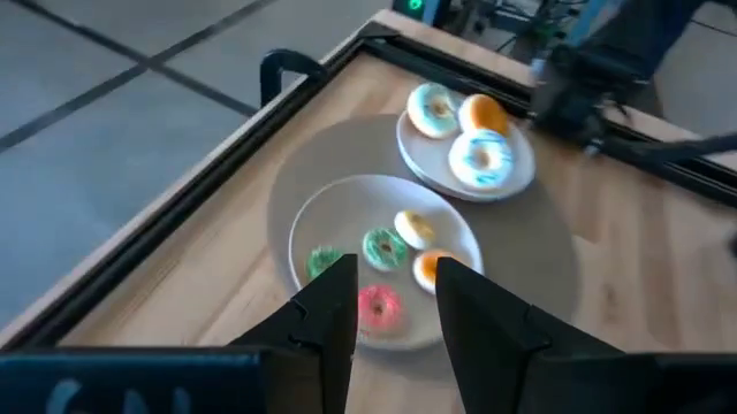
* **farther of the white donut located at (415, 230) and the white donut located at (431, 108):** The white donut located at (431, 108).
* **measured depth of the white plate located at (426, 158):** 50.7 cm.
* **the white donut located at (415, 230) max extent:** 4.9 cm.
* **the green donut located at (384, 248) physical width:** 4.8 cm.
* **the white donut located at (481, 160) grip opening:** 8.1 cm.
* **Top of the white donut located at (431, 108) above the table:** 5.2 cm.
